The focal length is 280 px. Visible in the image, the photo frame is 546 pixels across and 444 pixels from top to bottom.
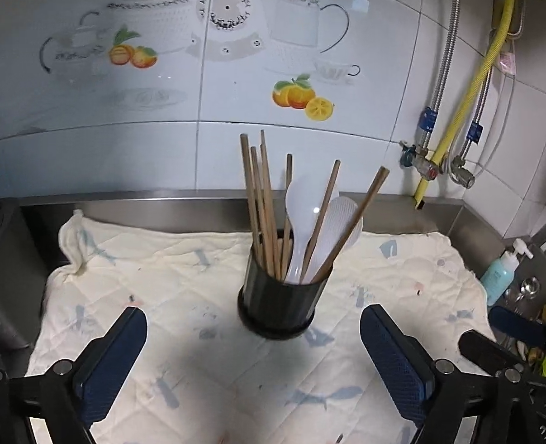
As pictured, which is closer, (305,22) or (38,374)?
(38,374)

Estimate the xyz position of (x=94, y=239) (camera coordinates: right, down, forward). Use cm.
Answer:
(-27.4, 2.6, 36.8)

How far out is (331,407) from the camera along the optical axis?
279mm

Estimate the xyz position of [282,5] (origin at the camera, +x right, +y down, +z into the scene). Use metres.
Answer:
(0.019, -0.285, 0.287)

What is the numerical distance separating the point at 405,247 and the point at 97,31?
650 mm

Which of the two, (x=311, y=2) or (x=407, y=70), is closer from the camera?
(x=311, y=2)

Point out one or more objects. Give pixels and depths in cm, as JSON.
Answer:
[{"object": "cloth", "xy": [170, 372], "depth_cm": 28.3}, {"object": "holder", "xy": [279, 299], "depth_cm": 31.2}]

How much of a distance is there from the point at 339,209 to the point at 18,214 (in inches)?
17.18

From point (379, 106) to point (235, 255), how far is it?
349mm

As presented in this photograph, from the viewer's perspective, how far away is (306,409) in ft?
0.90

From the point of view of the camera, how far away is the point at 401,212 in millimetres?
542

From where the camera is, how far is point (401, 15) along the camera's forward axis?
0.32 metres

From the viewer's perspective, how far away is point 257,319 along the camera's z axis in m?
0.35

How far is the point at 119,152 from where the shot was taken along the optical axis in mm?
347

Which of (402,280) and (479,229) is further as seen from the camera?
(479,229)

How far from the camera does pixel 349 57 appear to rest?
352mm

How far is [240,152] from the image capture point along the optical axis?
40.3 cm

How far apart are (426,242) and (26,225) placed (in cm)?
75.2
